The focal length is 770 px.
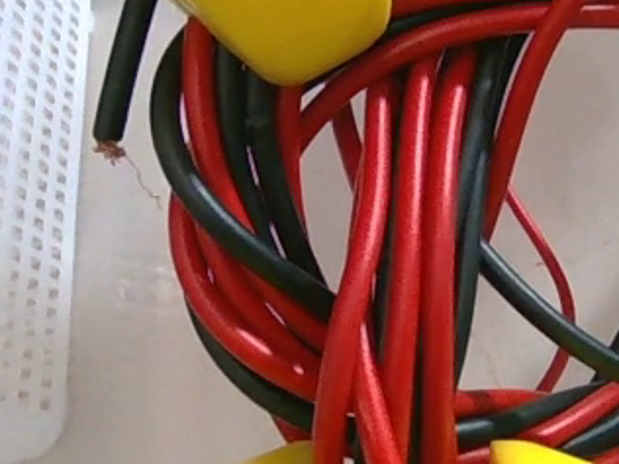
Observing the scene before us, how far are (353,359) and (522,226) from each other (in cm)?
20.1

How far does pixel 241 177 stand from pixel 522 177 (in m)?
0.20

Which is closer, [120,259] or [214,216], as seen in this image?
[214,216]

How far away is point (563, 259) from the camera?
25.4 cm

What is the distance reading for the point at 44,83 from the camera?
411mm

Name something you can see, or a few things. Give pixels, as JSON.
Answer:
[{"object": "cables", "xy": [416, 188]}]

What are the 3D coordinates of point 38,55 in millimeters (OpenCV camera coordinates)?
(-139, -91, 409)

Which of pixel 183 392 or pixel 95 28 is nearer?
pixel 183 392

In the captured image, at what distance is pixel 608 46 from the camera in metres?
0.27

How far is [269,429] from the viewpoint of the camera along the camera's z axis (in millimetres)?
309

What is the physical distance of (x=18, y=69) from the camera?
15.32 inches

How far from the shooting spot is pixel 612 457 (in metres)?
0.10

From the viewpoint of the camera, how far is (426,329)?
8.2 centimetres

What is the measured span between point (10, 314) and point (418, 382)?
30.2 centimetres

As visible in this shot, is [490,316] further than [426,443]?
Yes

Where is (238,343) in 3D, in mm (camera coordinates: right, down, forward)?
(-8, 13, 89)

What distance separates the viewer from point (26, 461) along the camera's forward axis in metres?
0.39

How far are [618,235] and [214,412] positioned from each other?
179 mm
